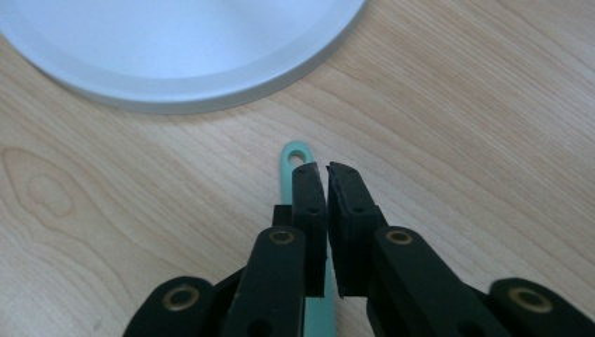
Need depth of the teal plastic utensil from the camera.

Approximately 12.0cm.

